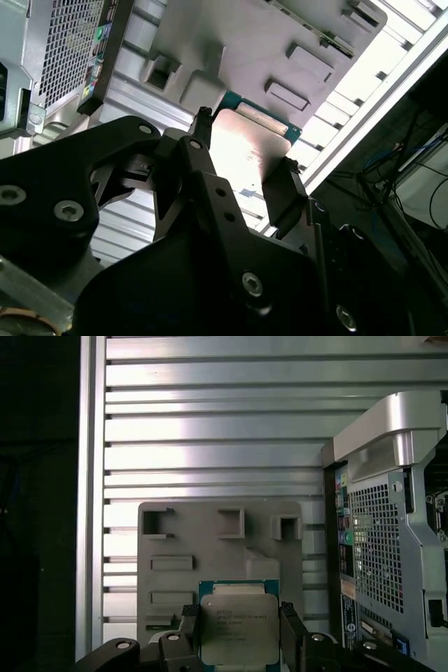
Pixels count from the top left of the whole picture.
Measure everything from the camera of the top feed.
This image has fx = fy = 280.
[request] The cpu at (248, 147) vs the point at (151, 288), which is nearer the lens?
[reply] the point at (151, 288)
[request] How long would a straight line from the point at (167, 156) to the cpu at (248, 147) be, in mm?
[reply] about 52 mm
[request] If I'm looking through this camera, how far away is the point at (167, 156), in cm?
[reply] about 10.7 cm
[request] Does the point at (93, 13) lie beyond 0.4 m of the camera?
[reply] no
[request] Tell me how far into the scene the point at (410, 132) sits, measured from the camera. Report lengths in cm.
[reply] about 122.5 cm
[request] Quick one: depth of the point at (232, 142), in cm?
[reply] about 14.4 cm
